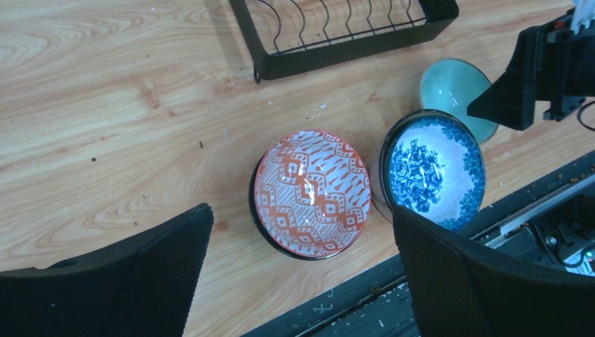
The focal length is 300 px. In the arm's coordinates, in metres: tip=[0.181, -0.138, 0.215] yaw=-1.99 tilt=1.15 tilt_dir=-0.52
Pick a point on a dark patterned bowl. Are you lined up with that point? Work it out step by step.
Dark patterned bowl: pixel (426, 170)
Where the gripper would land if lowered vertically: (269, 228)
Error right in the picture: about 0.181 m
Error up in the picture: about 0.075 m
Picture right, in the arm's axes = (cos(yaw), sin(yaw)) = (cos(-1.99), sin(-1.99)) = (-0.407, -0.913)
Picture up, in the arm's axes = (-sin(yaw), cos(yaw)) = (0.913, -0.407)
Move = error right * picture right + error up * picture up = 0.181 * (-0.407, -0.913) + 0.075 * (0.913, -0.407) = (-0.005, -0.196) m
New position = tip + move = (0.181, -0.138) + (-0.005, -0.196) = (0.176, -0.334) m
Distance to move = sqrt((-0.005)^2 + (-0.196)^2) = 0.196 m
Lined up (within 0.02 m)? 0.196 >= 0.02, so no
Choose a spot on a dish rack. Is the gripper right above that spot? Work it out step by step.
Dish rack: pixel (316, 34)
Where the gripper would land if lowered vertically: (269, 228)
Error right in the picture: about 0.061 m
Error up in the picture: about 0.273 m
Picture right, in the arm's axes = (cos(yaw), sin(yaw)) = (cos(-1.99), sin(-1.99)) = (-0.407, -0.913)
Picture up, in the arm's axes = (-sin(yaw), cos(yaw)) = (0.913, -0.407)
Move = error right * picture right + error up * picture up = 0.061 * (-0.407, -0.913) + 0.273 * (0.913, -0.407) = (0.224, -0.167) m
New position = tip + move = (0.181, -0.138) + (0.224, -0.167) = (0.405, -0.305) m
Distance to move = sqrt(0.224^2 + (-0.167)^2) = 0.279 m
Lined up (within 0.02 m)? 0.279 >= 0.02, so no
